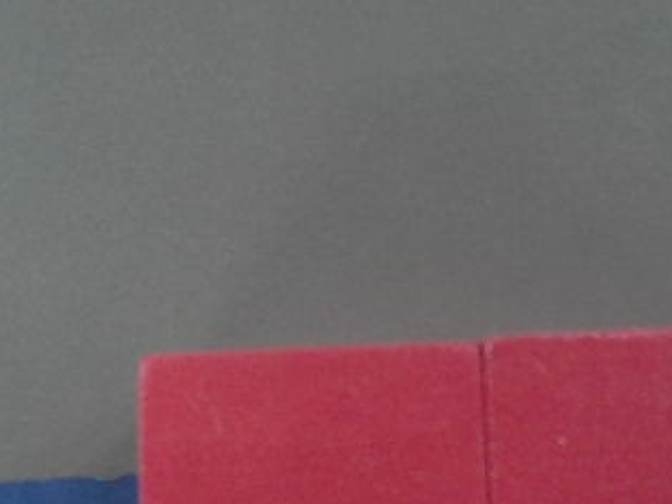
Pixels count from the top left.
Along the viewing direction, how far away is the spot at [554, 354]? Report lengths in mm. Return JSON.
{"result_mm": 146}
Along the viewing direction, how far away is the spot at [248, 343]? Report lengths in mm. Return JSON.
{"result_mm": 194}
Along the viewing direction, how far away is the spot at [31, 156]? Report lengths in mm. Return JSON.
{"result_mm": 199}
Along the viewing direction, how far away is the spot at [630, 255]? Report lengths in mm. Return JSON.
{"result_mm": 196}
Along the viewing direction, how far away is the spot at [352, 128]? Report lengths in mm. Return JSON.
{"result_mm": 200}
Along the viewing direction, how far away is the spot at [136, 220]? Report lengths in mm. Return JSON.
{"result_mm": 197}
